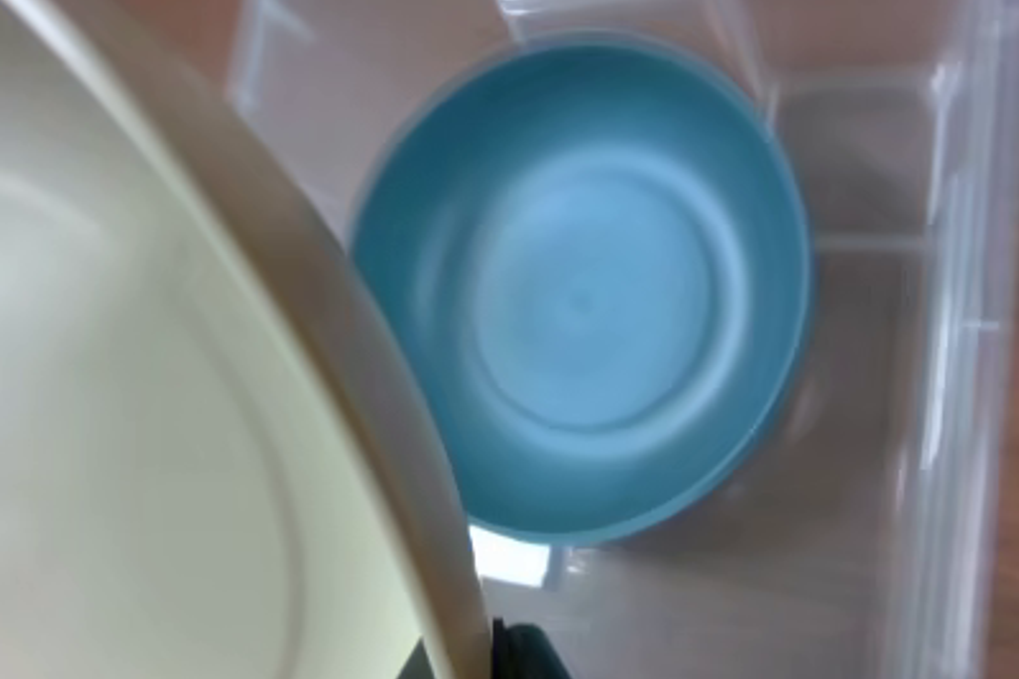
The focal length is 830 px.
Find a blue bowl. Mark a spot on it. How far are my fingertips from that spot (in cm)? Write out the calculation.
Where the fingertips would meet: at (499, 658), depth: about 9.5 cm
Blue bowl: at (586, 228), depth: about 37.0 cm
Ahead = object depth - fingertip depth = 37.0 - 9.5 = 27.5 cm
Right of the fingertips: about 3.8 cm
Down from the fingertips: about -9.1 cm
Total distance = sqrt(ahead^2 + right^2 + down^2) = sqrt(27.5^2 + 3.8^2 + (-9.1)^2) = 29.2 cm
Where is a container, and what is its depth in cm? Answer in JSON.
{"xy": [767, 629], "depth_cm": 33.2}
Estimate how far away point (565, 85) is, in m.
0.354
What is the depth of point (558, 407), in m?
0.366
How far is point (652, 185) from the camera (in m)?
0.356
